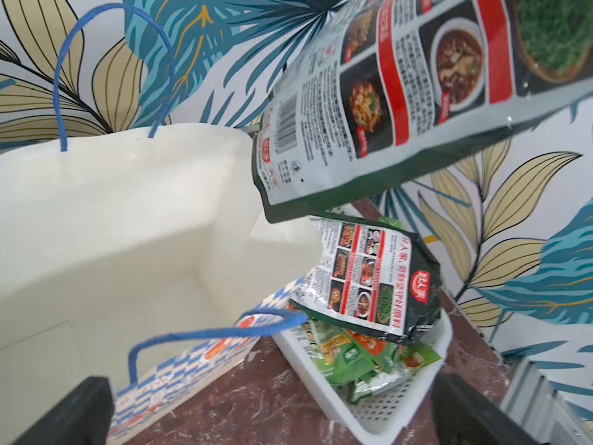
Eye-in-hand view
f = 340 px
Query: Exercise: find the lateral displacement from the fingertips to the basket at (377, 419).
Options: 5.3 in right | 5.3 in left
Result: 5.3 in right
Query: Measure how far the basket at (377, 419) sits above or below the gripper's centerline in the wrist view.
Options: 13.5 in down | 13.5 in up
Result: 13.5 in down
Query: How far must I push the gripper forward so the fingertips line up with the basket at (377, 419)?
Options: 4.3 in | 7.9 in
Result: 7.9 in
